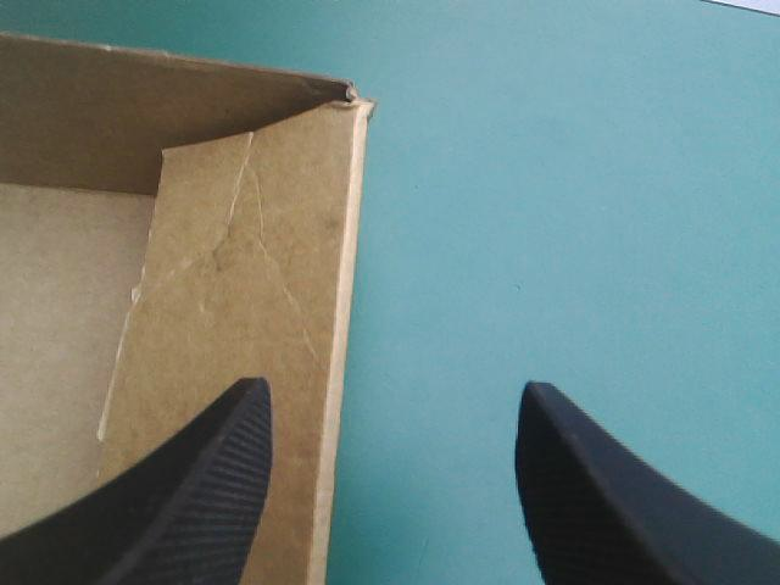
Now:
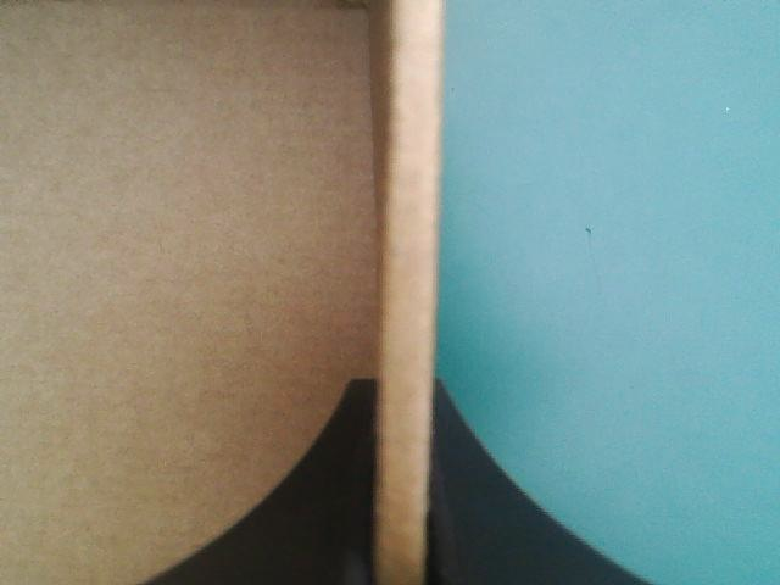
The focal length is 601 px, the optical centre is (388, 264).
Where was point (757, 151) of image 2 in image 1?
[634, 233]
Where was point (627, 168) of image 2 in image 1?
[549, 240]
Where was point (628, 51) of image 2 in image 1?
[543, 166]
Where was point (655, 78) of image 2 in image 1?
[562, 183]
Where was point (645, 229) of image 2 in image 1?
[565, 282]
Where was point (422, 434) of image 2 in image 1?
moved
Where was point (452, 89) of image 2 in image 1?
[425, 182]
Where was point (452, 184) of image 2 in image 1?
[426, 246]
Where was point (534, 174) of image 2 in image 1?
[485, 241]
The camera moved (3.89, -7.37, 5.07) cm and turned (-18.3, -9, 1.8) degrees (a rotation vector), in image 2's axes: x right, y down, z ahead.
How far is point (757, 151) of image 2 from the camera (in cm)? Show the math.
Match in image 1: (634, 233)
Lens distortion: small
With the camera's turn undone = (634, 233) rotated by (18.3, 9, -1.8) degrees = (774, 7)
Shift in y = 7 − 151 = -144 px
Pixels from centre = 7 − 264 = -257 px
Depth = (focal length × move down − pixels from centre × move ahead) ÷ shift = (601 × (-7.37) − (-257) × 5.07) ÷ (-144) = (-4429.37 − (-1302.99)) ÷ (-144) = -3126.38 ÷ (-144) = 21.7 cm
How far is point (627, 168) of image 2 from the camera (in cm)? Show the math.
Match in image 1: (549, 240)
Lens distortion: small
With the camera's turn undone = (549, 240) rotated by (18.3, 9, -1.8) degrees = (668, 23)
Shift in y = 23 − 168 = -145 px
Pixels from centre = 23 − 264 = -241 px
Depth = (focal length × move down − pixels from centre × move ahead) ÷ shift = (601 × (-7.37) − (-241) × 5.07) ÷ (-145) = (-4429.37 − (-1221.87)) ÷ (-145) = -3207.5 ÷ (-145) = 22.1 cm
